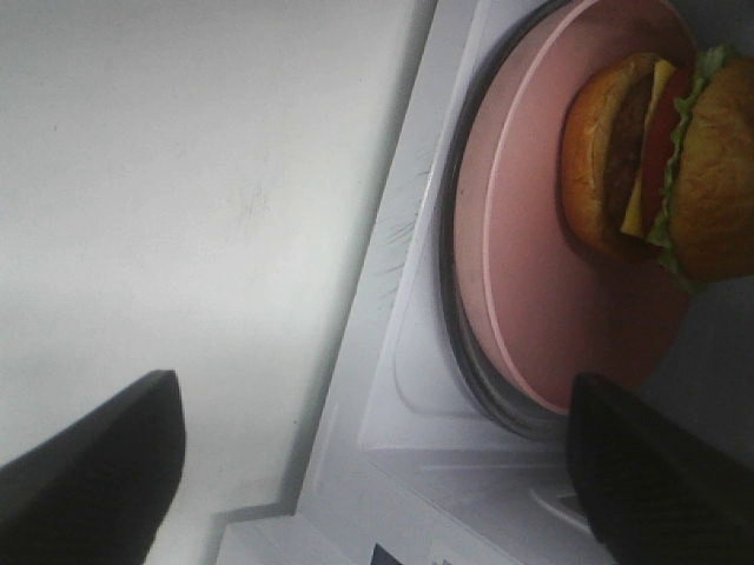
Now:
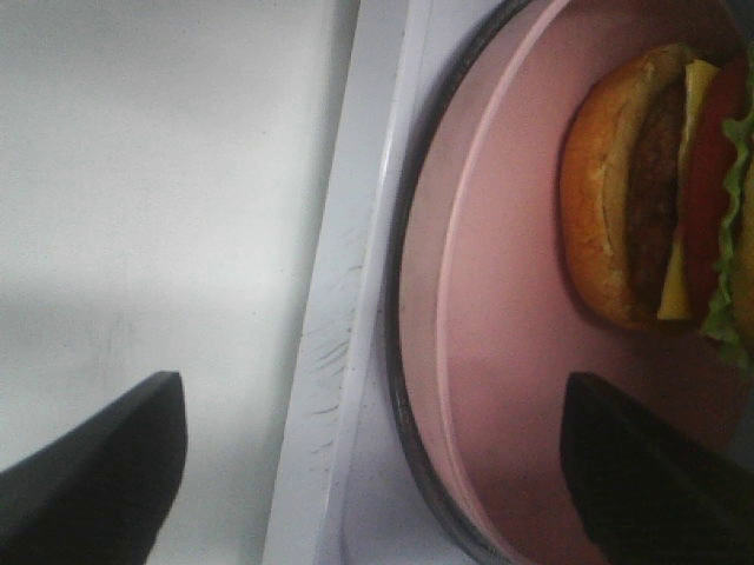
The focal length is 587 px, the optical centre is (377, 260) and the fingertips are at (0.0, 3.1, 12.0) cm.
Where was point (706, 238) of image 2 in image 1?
[656, 175]
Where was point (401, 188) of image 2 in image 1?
[460, 123]
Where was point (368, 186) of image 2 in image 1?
[437, 117]
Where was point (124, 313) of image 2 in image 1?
[262, 187]
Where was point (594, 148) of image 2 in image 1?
[590, 113]
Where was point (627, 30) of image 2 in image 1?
[619, 38]
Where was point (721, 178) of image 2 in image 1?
[669, 134]
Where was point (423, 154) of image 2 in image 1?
[476, 101]
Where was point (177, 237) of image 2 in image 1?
[300, 140]
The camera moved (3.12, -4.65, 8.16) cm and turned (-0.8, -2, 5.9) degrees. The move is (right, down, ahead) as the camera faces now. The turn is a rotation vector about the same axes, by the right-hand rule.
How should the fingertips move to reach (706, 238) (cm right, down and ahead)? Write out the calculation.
In image 1: (656, 175)
Lens distortion: small
Corrected for the turn = (656, 175) rotated by (0.8, 2, -5.9) degrees = (671, 135)
Shift in y = 135 − 238 = -103 px
Pixels from centre = 135 − 260 = -125 px
Depth = (focal length × move down − pixels from centre × move ahead) / shift = (587 × (-4.65) − (-125) × 8.16) / (-103) = (-2729.55 − (-1020)) / (-103) = -1709.55 / (-103) = 16.6 cm
Right of the camera = (x − centre x) × depth / focal length = (706 − 377) × 16.6 / 587 = 9.3 cm
Down from the camera = (y − centre y) × depth / focal length = (238 − 260) × 16.6 / 587 = -0.6 cm
From the fingertips = (right, down, depth) − fingertips = (9.3, -0.6, 16.6) − (0.0, 3.1, 12.0) = (9.3, -3.7, 4.6) cm
Between the fingers? no
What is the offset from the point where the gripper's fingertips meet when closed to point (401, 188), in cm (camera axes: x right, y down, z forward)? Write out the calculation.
In image 1: (460, 123)
Lens distortion: small
Corrected for the turn = (460, 123) rotated by (0.8, 2, -5.9) degrees = (466, 105)
Shift in y = 105 − 188 = -83 px
Pixels from centre = 105 − 260 = -155 px
Depth = (focal length × move down − pixels from centre × move ahead) / shift = (587 × (-4.65) − (-155) × 8.16) / (-83) = (-2729.55 − (-1264.8)) / (-83) = -1464.75 / (-83) = 17.6 cm
Right of the camera = (x − centre x) × depth / focal length = (401 − 377) × 17.6 / 587 = 0.7 cm
Down from the camera = (y − centre y) × depth / focal length = (188 − 260) × 17.6 / 587 = -2.2 cm
From the fingertips = (right, down, depth) − fingertips = (0.7, -2.2, 17.6) − (0.0, 3.1, 12.0) = (0.7, -5.3, 5.6) cm
Between the fingers? no
